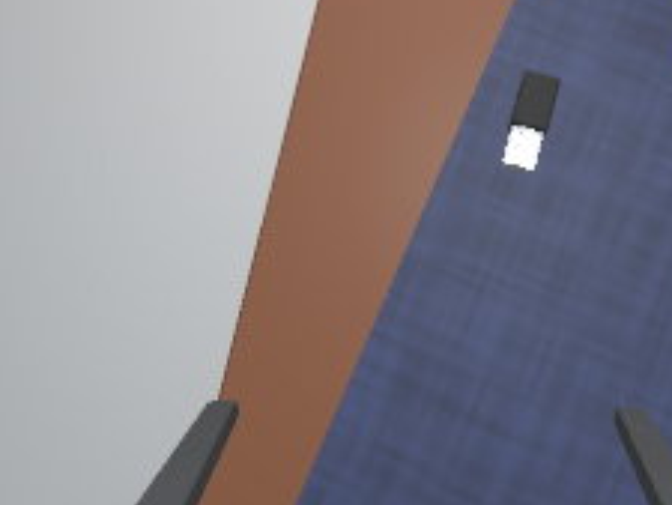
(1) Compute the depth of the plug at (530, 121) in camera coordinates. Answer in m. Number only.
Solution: 0.19
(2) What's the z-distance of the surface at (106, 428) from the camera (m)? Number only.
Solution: 1.22
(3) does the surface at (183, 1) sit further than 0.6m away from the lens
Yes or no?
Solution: yes
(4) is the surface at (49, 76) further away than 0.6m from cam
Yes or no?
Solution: yes
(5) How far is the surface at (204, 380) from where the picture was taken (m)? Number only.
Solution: 1.19
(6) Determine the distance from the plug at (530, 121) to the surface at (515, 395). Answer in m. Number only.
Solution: 0.10
